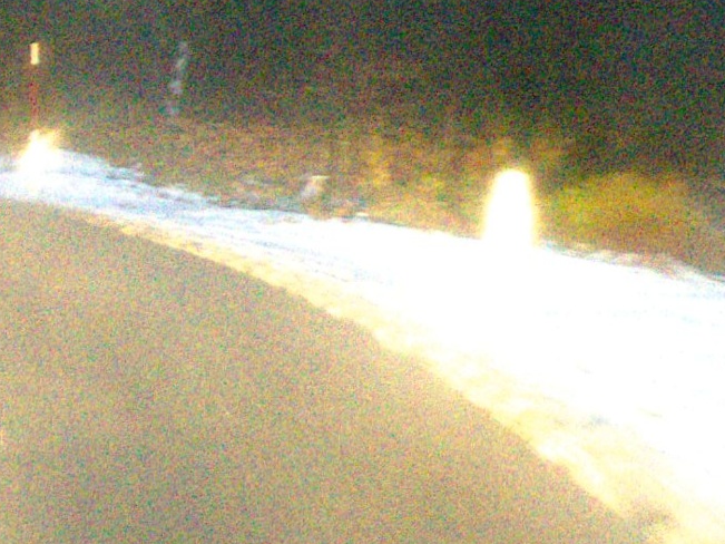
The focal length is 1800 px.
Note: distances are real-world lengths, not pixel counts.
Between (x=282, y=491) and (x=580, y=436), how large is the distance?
57.1 inches

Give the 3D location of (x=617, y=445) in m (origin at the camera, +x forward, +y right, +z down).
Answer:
(7.75, 1.09, 0.70)

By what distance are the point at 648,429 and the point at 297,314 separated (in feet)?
15.4

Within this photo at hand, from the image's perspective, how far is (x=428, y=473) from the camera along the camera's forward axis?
7.67m

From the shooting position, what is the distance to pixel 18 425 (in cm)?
899

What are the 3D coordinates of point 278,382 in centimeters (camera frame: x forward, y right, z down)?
(1017, -47, 59)

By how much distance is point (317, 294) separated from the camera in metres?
14.1

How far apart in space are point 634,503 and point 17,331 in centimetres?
644

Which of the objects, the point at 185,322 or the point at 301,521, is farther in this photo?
the point at 185,322

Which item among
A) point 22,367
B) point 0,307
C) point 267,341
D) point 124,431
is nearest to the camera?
point 124,431

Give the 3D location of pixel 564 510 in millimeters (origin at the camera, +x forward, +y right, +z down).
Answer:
(7024, 777, 869)

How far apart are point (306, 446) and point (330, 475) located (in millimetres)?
721

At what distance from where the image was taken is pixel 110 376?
10.4m

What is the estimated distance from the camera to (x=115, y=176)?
33.9m

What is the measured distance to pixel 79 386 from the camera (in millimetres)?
10081

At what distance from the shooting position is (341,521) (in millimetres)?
7009

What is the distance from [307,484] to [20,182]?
24374 mm

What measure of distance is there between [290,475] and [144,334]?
4.68m

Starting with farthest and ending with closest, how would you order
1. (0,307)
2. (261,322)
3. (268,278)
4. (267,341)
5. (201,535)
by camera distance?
(268,278)
(0,307)
(261,322)
(267,341)
(201,535)

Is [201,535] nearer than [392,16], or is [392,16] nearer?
[201,535]

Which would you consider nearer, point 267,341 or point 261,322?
point 267,341

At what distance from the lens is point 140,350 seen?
1141cm

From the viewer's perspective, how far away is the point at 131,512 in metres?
7.08
